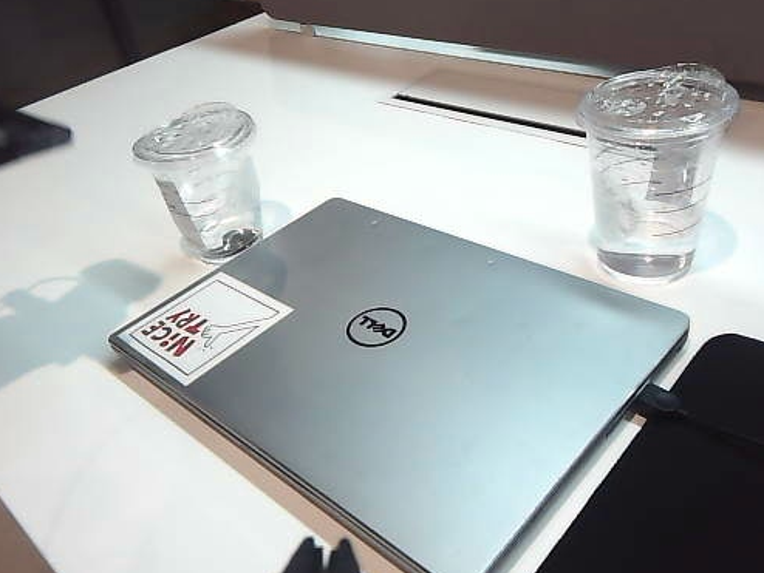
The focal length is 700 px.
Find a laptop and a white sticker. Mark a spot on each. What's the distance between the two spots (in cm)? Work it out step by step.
Laptop: pixel (419, 374), depth ≈ 42.2 cm
White sticker: pixel (217, 317), depth ≈ 49.9 cm
Difference in the image plane ≈ 14.5 cm
Depth difference = 49.9 - 42.2 = 7.7 cm
Straight-line distance = √(difference in the image plane² + depth difference²) = √(14.5² + 7.7²) = 16.4 cm
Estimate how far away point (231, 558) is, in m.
0.360
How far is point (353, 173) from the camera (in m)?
0.700
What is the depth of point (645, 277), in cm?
48.6
